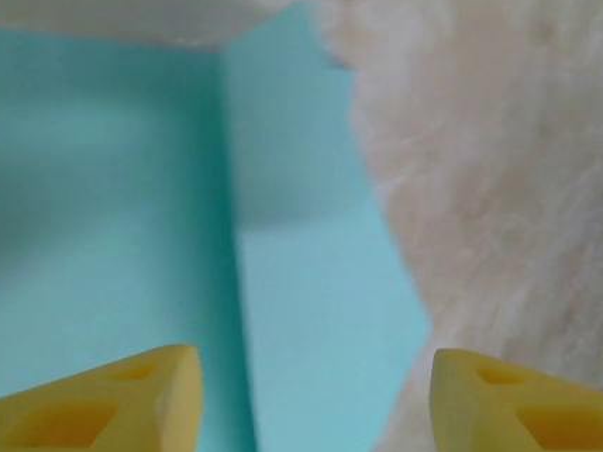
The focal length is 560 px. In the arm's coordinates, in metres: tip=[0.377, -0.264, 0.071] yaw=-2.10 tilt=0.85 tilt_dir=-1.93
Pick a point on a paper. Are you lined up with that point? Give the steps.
Paper: pixel (106, 228)
Going straight down, the gripper lands at: (153, 274)
Offset right in the image: about -0.009 m
Offset up in the image: about 0.014 m
Image right, in the arm's axes = (cos(yaw), sin(yaw)) = (cos(-2.10), sin(-2.10)) = (-0.505, -0.863)
Image up, in the arm's axes = (-sin(yaw), cos(yaw)) = (0.863, -0.505)
Move = offset right * image right + offset up * image up = -0.009 * (-0.505, -0.863) + 0.014 * (0.863, -0.505) = (0.017, 0.001) m
Goal = tip + move = (0.377, -0.264) + (0.017, 0.001) = (0.394, -0.263) m
Length of the move = sqrt(0.017^2 + 0.001^2) = 0.017 m
Lined up (within 0.02 m)? 0.017 < 0.02, so yes
